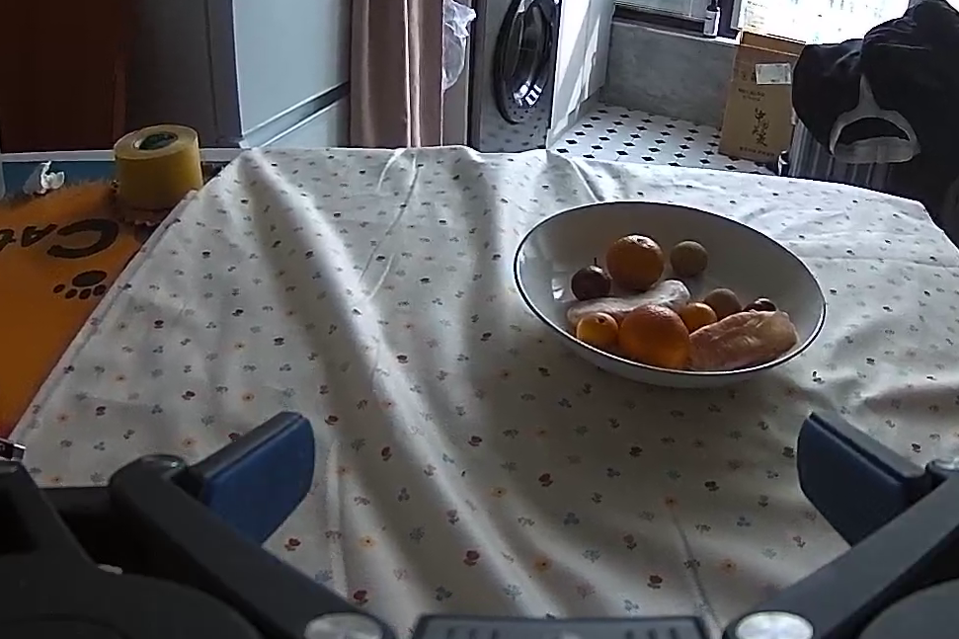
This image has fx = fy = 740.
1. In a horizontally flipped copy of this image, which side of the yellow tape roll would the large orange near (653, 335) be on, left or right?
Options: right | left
left
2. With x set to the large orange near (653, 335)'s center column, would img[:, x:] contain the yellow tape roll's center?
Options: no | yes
no
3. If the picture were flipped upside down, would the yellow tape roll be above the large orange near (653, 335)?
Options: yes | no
no
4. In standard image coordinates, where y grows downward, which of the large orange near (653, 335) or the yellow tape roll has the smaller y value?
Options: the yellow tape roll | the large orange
the yellow tape roll
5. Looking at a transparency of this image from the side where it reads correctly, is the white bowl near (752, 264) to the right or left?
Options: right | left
right
